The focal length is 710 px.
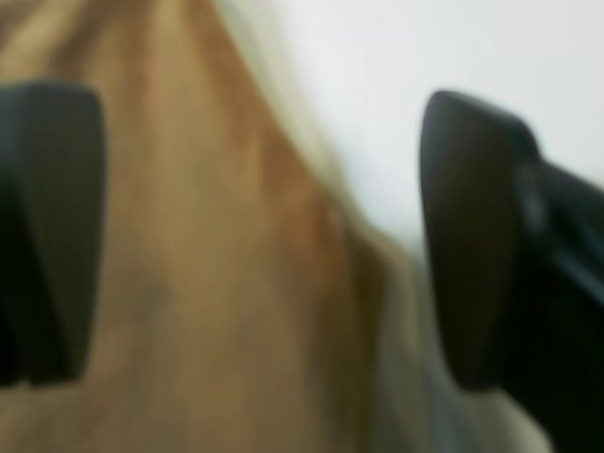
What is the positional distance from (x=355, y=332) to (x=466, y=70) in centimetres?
6.2

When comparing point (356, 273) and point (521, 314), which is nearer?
point (521, 314)

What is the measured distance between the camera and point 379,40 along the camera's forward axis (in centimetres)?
16.5

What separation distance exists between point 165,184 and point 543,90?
0.085 meters

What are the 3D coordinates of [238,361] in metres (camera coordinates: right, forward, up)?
(-0.014, 0.151, -0.028)

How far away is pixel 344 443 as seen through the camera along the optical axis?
0.492ft

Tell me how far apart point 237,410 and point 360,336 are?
3.0 cm

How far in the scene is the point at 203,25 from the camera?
0.580 ft

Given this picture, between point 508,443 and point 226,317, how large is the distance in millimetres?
62

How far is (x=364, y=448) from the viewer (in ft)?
0.498

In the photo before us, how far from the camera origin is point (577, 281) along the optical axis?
3.05 inches

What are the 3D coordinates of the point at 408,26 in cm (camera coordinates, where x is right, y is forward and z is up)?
(2.4, 16.2, 4.6)

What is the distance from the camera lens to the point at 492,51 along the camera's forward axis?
0.506ft

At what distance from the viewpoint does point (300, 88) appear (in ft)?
0.560

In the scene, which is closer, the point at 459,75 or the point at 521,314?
the point at 521,314

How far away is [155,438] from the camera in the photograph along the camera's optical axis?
0.146 metres

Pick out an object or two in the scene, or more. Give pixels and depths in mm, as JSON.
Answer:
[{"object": "t-shirt", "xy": [153, 113], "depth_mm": 171}]
